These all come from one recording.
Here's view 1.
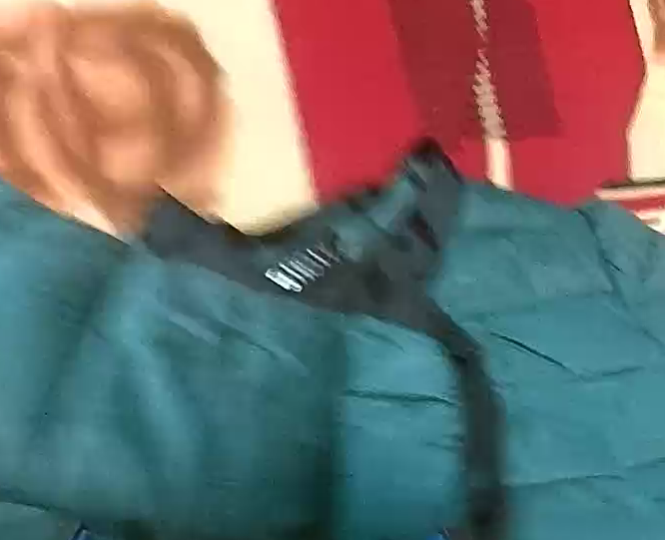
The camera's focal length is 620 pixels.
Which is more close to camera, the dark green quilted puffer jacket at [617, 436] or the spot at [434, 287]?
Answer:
The dark green quilted puffer jacket at [617, 436].
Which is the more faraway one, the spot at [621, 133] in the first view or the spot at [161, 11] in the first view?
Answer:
The spot at [621, 133] in the first view.
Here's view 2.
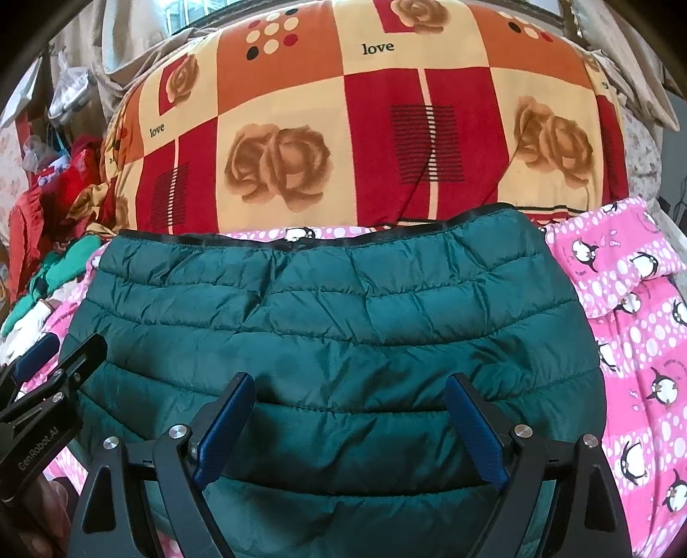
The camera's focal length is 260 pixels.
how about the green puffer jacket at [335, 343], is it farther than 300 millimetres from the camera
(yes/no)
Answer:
No.
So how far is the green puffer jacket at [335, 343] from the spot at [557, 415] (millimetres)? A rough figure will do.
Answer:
130 millimetres.
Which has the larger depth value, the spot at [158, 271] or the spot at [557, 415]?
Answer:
The spot at [158, 271].
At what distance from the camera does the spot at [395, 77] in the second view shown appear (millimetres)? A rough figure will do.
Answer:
312 millimetres.
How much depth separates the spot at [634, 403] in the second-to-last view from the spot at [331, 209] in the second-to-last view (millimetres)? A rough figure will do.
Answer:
94 millimetres.
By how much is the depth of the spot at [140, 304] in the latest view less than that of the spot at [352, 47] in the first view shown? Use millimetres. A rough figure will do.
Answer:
180 millimetres.
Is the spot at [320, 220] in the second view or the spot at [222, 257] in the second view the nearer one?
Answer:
The spot at [222, 257] in the second view.
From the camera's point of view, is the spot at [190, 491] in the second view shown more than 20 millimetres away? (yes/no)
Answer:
Yes.
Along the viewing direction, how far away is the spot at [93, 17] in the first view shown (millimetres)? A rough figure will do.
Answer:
326 millimetres.
